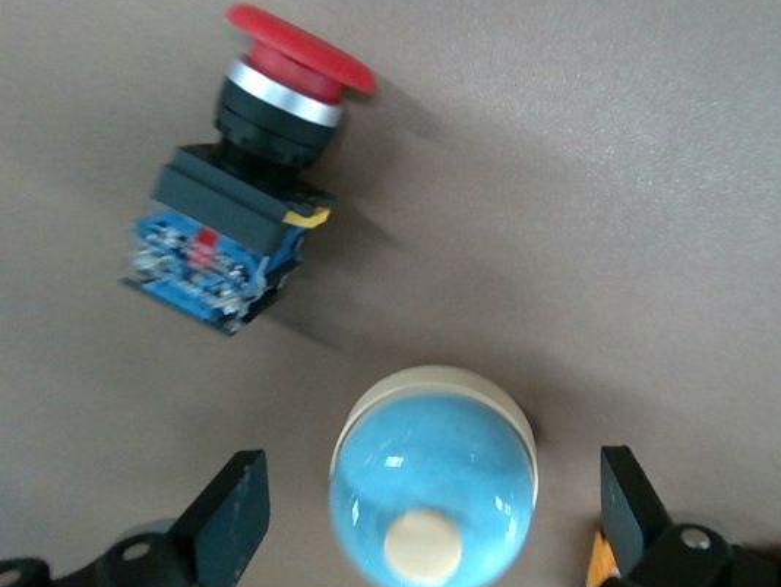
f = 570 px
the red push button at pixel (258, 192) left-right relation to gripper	left
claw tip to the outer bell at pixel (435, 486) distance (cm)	1.9
